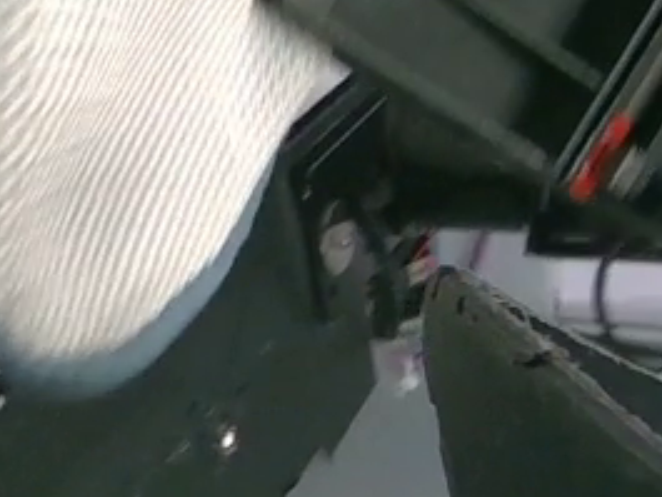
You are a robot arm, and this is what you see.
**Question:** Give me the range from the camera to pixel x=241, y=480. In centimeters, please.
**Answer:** The depth is 40.2 cm.

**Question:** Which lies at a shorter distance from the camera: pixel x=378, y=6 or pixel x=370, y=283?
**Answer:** Pixel x=378, y=6 is in front.

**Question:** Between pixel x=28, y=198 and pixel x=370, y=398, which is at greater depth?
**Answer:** The farther one is pixel x=370, y=398.

